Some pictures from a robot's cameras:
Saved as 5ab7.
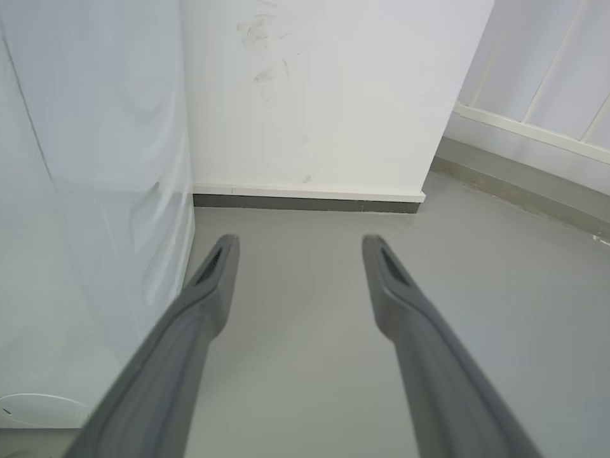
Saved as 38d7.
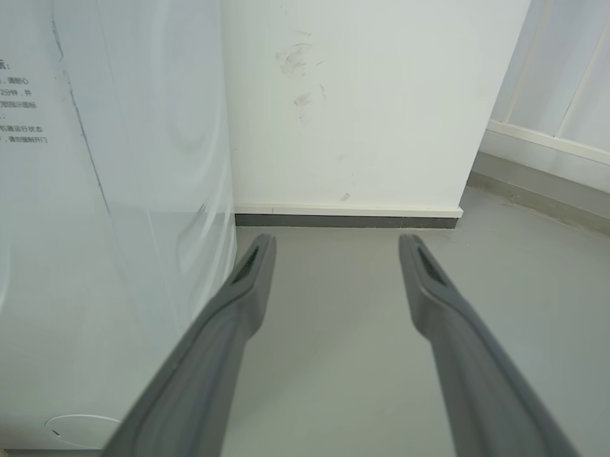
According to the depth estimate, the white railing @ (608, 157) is 112 centimeters from the camera.
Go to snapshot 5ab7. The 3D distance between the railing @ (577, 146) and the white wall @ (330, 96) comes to 109 centimeters.
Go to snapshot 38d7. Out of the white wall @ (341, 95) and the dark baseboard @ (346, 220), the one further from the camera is the dark baseboard.
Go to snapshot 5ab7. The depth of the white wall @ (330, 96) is 80 centimeters.
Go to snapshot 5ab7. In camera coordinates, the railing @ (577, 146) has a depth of 122 centimeters.
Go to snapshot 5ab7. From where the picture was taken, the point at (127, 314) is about 34 centimeters away.
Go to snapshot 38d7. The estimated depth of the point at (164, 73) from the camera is 33 centimeters.
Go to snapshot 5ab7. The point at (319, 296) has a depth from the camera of 71 centimeters.
